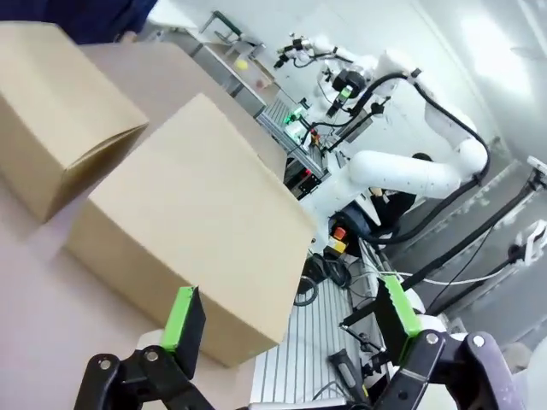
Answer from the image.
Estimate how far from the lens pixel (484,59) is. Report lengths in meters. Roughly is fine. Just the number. 2.11
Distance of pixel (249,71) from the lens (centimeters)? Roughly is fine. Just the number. 188
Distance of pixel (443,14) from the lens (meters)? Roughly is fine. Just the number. 2.20
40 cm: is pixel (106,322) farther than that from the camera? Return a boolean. false
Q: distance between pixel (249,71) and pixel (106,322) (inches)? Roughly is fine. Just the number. 75
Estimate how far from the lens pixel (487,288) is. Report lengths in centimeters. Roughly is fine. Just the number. 193
